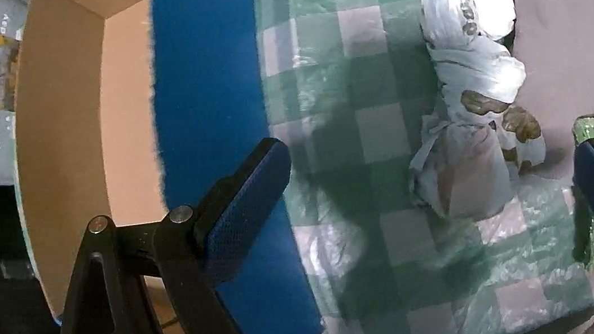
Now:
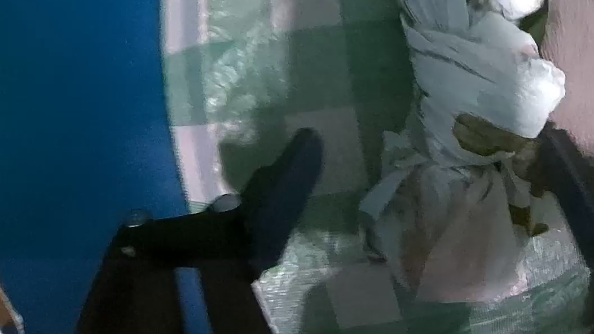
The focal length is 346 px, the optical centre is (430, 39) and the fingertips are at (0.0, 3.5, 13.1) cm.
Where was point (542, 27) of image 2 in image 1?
[512, 41]
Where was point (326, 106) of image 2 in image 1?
[381, 103]
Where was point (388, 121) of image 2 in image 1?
[423, 109]
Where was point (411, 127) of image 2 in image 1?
[437, 107]
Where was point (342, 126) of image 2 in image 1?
[392, 115]
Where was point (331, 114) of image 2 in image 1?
[385, 108]
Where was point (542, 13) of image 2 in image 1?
[512, 33]
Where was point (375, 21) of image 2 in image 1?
[410, 48]
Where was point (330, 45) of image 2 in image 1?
[382, 65]
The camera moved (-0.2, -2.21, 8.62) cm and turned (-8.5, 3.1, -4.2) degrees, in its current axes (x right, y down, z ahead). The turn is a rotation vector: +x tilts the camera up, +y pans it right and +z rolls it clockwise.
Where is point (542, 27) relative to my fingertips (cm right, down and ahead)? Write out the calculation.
Same point in image 1: (512, 41)
Lens distortion: small
Corrected for the turn = (512, 41) rotated by (8.5, -3.1, 4.2) degrees = (495, -5)
Parallax in x = 495 − 542 = -47 px
Pixels from centre = 495 − 430 = 65 px
Depth = (focal length × move right − pixels from centre × move ahead) / parallax = (346 × (-0.2) − 65 × 8.62) / (-47) = (-69.2 − 560.3) / (-47) = -629.5 / (-47) = 13.4 cm
Right of the camera ≈ 4.5 cm
Down from the camera ≈ -0.5 cm
Offset = (right, down, depth) − fingertips = (4.5, -0.5, 13.4) − (0.0, 3.5, 13.1) = (4.5, -4.0, 0.3) cm
Between the fingers? no
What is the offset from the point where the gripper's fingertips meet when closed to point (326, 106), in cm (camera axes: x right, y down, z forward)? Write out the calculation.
Same point in image 1: (381, 103)
Lens distortion: small
Corrected for the turn = (381, 103) rotated by (8.5, -3.1, 4.2) degrees = (360, 47)
Parallax in y = 47 − 106 = -59 px
Pixels from centre = 47 − 39 = 8 px
Depth = (focal length × move down − pixels from centre × move ahead) / parallax = (346 × (-2.21) − 8 × 8.62) / (-59) = (-764.66 − 68.96) / (-59) = -833.62 / (-59) = 14.1 cm
Right of the camera ≈ -4.5 cm
Down from the camera ≈ 2.9 cm
Offset = (right, down, depth) − fingertips = (-4.5, 2.9, 14.1) − (0.0, 3.5, 13.1) = (-4.5, -0.6, 1.0) cm
Between the fingers? maybe
